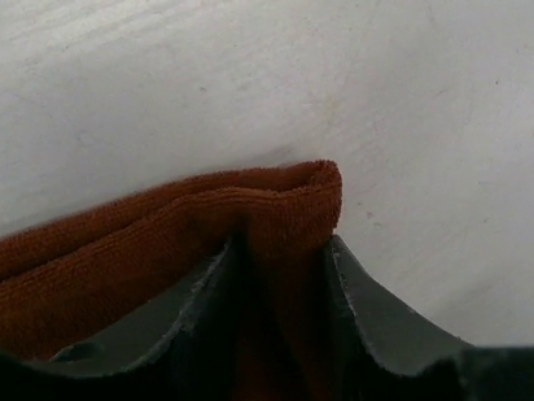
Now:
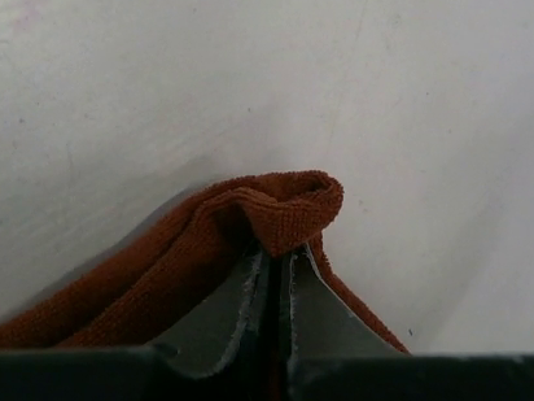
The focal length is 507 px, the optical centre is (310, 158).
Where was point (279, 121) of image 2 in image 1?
[247, 104]
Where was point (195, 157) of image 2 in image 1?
[124, 139]
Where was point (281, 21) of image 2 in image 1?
out of view
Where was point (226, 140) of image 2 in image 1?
[167, 123]
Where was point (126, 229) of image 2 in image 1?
[32, 210]
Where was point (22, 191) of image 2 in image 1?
out of view
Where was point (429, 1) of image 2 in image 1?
out of view
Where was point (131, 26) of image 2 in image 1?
out of view
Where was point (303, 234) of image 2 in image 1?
moved
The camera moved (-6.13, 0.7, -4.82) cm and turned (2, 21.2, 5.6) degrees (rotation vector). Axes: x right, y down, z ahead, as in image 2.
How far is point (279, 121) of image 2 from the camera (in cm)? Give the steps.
Same point in image 1: (247, 104)
Lens distortion: small
Without the rotation = (247, 104) rotated by (-2, -21.2, -5.6) degrees = (33, 133)
Shift in x = 33 - 279 = -246 px
Pixels from centre = 33 - 310 = -277 px
Depth = (focal length * move right - pixels from centre * move ahead) / shift = (507 * (-6.13) - (-277) * (-4.82)) / (-246) = (-3107.91 - 1335.14) / (-246) = -4443.05 / (-246) = 18.1 cm
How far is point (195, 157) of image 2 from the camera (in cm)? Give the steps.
Same point in image 1: (124, 139)
Lens distortion: small
Without the rotation = (124, 139) rotated by (-2, -21.2, -5.6) degrees = (-136, 188)
Shift in x = -136 - 195 = -331 px
Pixels from centre = -136 - 310 = -446 px
Depth = (focal length * move right - pixels from centre * move ahead) / shift = (507 * (-6.13) - (-446) * (-4.82)) / (-331) = (-3107.91 - 2149.72) / (-331) = -5257.63 / (-331) = 15.9 cm
